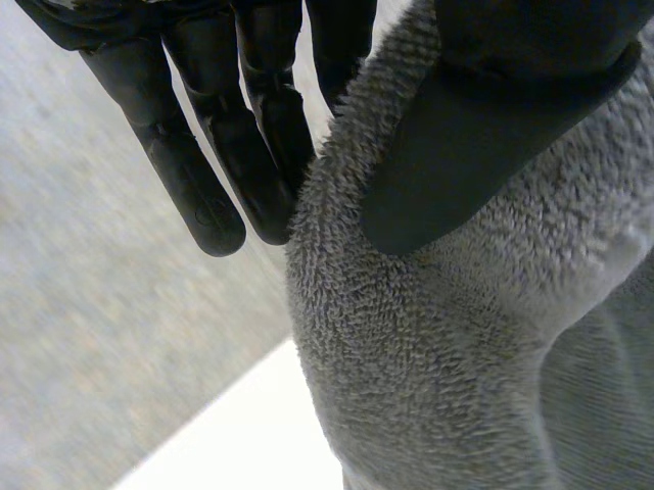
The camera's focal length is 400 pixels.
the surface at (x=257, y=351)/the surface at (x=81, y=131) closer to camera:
surface at (x=81, y=131)
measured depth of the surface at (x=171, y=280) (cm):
61.3
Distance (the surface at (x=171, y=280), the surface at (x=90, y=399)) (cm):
19.9
